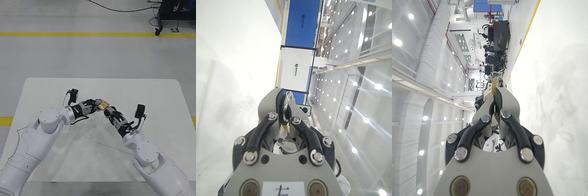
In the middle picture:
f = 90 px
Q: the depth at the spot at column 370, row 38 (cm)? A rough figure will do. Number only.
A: 371
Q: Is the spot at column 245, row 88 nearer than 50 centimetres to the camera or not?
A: yes
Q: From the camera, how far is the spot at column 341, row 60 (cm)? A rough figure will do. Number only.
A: 538
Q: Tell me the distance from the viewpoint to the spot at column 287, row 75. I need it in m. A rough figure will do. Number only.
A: 3.07
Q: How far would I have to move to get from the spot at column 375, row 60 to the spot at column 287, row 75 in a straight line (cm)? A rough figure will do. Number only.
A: 365
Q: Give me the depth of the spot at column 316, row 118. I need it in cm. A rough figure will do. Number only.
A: 687
